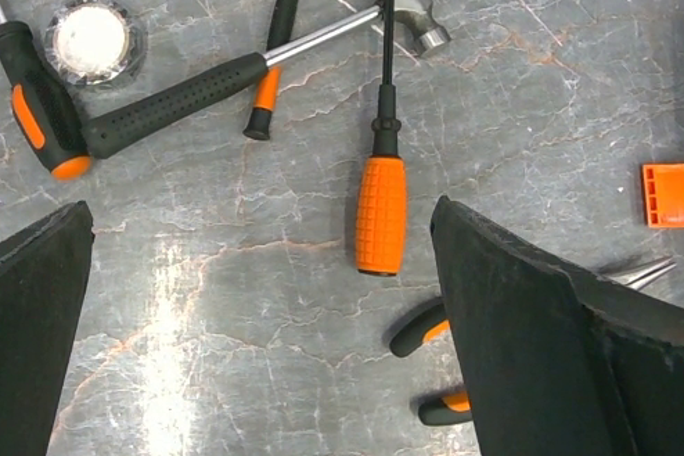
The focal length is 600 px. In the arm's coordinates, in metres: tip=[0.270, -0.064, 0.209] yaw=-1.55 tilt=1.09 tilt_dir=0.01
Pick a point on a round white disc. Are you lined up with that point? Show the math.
Round white disc: pixel (92, 39)
Spot straight below the gripper: (263, 249)
Gap right in the picture ≈ -0.098 m
Gap up in the picture ≈ 0.118 m
Picture right, in the arm's axes = (cos(yaw), sin(yaw)) = (cos(-1.55), sin(-1.55)) = (0.021, -1.000)
Picture up, in the arm's axes = (-sin(yaw), cos(yaw)) = (1.000, 0.021)
Move = gap right · picture right + gap up · picture up = -0.098 · (0.021, -1.000) + 0.118 · (1.000, 0.021) = (0.116, 0.100) m
Goal = tip + move = (0.270, -0.064) + (0.116, 0.100) = (0.386, 0.036) m
Distance to move = √(0.116² + 0.100²) = 0.153 m
Lined up (within 0.02 m)? 0.153 ≥ 0.02, so no
